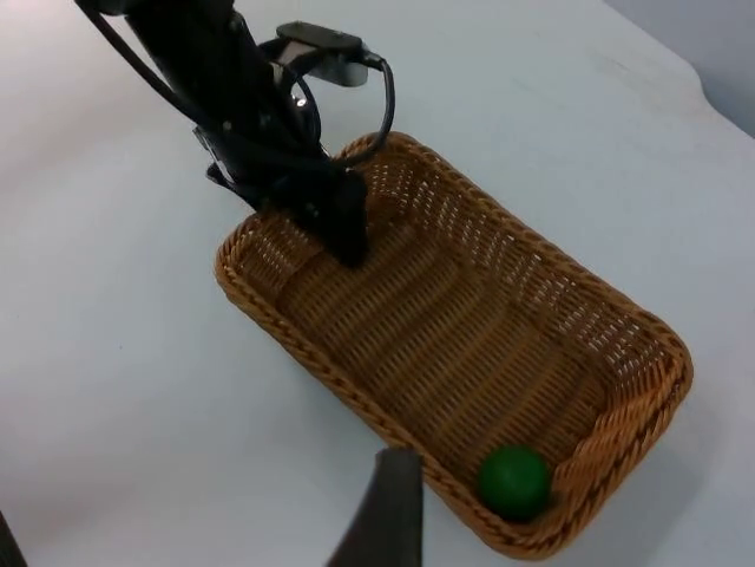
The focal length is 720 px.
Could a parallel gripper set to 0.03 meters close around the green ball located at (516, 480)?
No.
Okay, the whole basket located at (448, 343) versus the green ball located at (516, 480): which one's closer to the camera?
The green ball.
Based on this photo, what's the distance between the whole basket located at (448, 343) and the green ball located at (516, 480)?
Around 12.6 centimeters, point to point.
